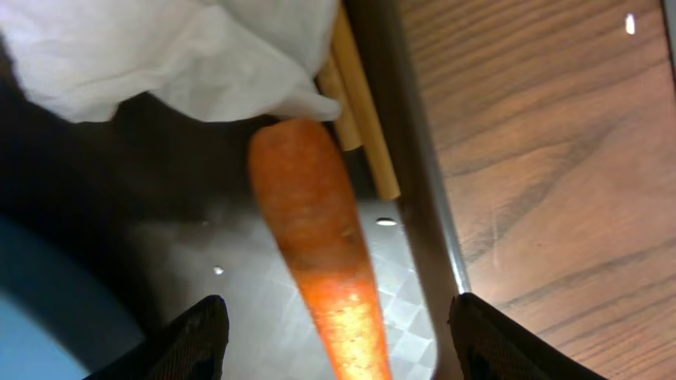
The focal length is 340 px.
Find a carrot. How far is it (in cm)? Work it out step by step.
Location: (303, 193)
Edges: (287, 265), (363, 242)
Apparent span = sqrt((363 - 287)^2 + (265 - 242)^2) = 79 px
Physical span ≈ 2.4 cm
Depth = focal length * physical span / apparent span = 340 * 2.4 / 79 = 10.3 cm
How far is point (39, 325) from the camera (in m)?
0.08
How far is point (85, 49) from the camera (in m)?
0.09
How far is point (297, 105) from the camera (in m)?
0.10
